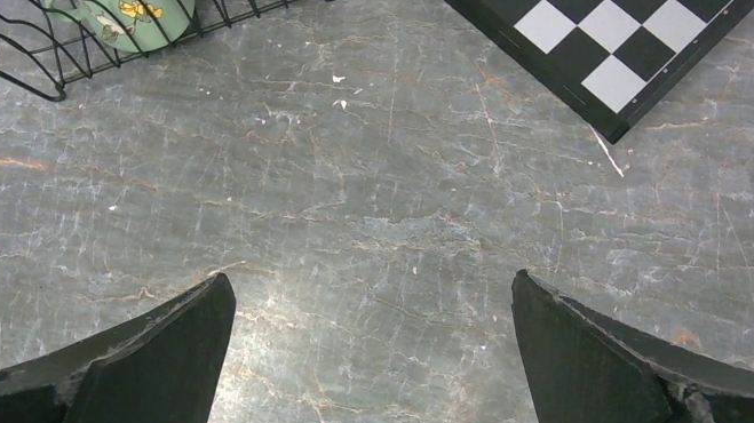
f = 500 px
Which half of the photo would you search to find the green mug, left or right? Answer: Left
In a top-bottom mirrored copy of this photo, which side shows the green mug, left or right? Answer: Left
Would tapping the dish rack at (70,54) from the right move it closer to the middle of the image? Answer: No
